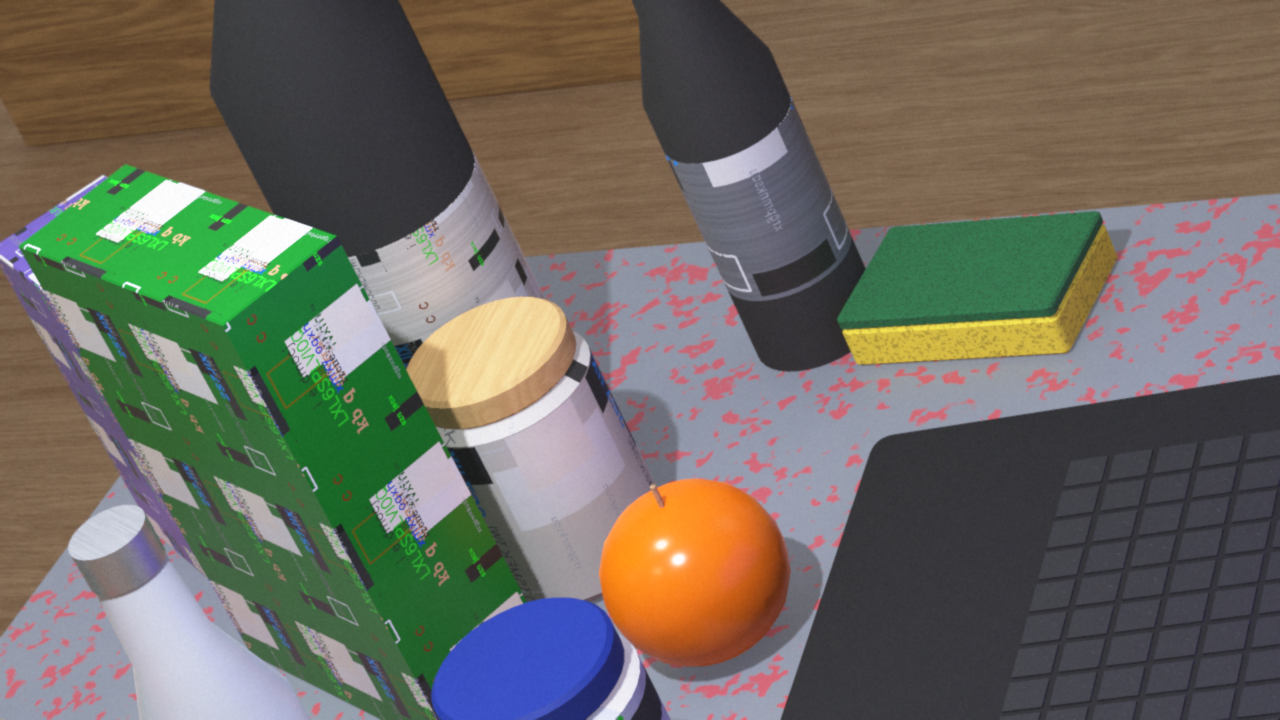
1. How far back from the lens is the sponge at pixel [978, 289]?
About 1.70 m
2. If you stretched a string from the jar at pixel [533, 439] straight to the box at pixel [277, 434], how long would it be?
About 0.13 m
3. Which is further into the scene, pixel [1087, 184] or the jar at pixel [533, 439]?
Pixel [1087, 184]
